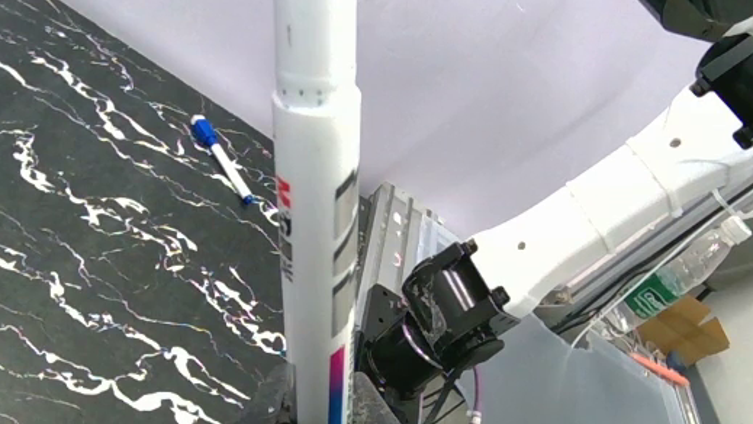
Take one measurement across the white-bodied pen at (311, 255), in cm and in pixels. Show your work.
Actual span ≈ 1.0 cm
Edges: (281, 255), (357, 255)
Span in the image = 357 − 281 = 76 px
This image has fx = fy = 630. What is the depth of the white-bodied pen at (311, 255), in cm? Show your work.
Distance from the camera = focal length × actual span / span in the image = 630 × 1.0 / 76 = 8.3 cm
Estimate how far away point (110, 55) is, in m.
0.632
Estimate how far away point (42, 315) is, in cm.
42.3
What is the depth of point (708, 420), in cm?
248.6
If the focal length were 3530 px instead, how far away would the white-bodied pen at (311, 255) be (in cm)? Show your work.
Distance from the camera = focal length × actual span / span in the image = 3530 × 1.0 / 76 = 46.4 cm
